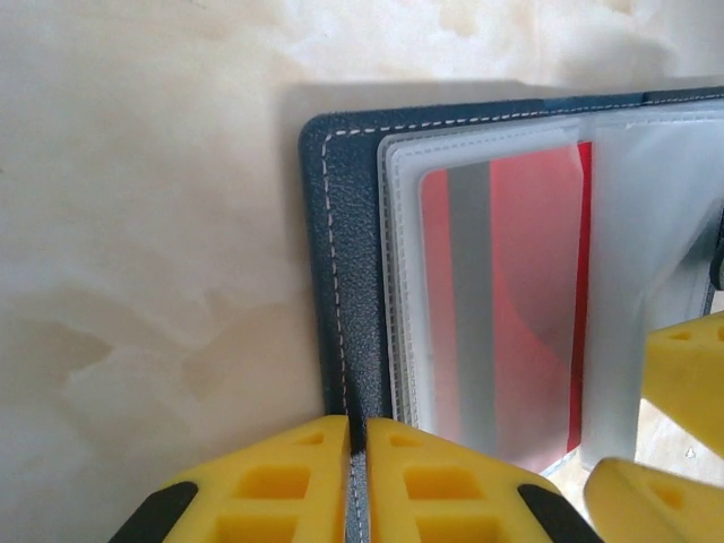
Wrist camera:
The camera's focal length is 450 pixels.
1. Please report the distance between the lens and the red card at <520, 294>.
0.105 metres
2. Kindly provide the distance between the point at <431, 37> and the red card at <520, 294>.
0.060 metres
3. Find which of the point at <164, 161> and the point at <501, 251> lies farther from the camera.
the point at <501, 251>
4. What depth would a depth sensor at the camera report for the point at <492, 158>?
0.092 metres
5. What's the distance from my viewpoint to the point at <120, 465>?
0.075 metres
